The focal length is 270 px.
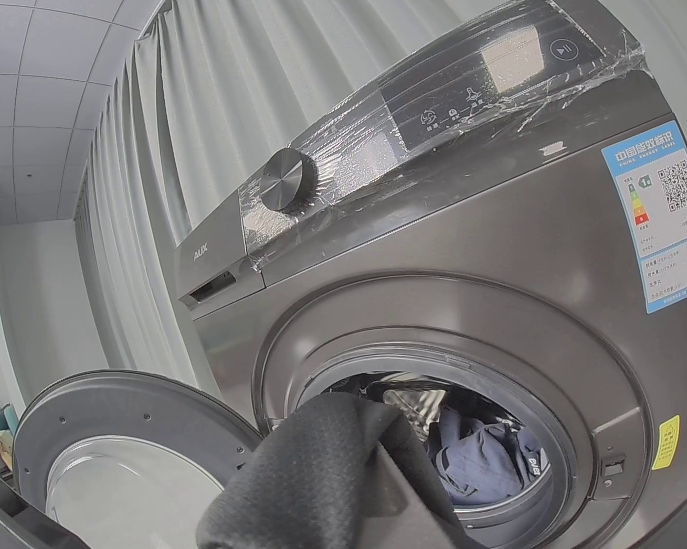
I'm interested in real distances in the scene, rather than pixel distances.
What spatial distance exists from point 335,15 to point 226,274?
0.969m

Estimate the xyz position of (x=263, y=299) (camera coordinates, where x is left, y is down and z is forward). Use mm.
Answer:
(89, 28, 295)

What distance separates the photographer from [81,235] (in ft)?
8.795

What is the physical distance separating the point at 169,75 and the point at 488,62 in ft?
5.938

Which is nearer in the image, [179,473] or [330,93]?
[179,473]

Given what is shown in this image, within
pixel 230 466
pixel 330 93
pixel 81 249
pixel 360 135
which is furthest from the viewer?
pixel 81 249

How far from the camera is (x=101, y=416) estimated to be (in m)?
0.249

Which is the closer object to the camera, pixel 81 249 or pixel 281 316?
pixel 281 316

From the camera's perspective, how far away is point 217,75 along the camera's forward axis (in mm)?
974

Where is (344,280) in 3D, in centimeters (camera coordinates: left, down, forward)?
(-0.1, 0.6, 23.9)

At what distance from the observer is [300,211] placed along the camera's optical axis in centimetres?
23.5

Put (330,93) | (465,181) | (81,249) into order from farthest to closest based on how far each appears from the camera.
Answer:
1. (81,249)
2. (330,93)
3. (465,181)

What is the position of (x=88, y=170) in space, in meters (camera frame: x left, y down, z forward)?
(2.726, -1.113, 2.106)

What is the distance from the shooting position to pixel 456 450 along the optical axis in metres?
0.401

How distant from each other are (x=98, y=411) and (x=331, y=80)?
1019 mm

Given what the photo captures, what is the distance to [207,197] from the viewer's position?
1116 mm

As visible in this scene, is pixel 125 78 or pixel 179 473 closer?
pixel 179 473

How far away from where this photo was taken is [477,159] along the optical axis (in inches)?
6.39

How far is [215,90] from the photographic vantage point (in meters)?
0.979

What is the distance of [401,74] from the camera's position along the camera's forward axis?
7.02 inches

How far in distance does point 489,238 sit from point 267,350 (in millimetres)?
272

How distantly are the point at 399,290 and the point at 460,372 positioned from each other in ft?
0.269

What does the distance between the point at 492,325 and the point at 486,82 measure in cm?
17.1
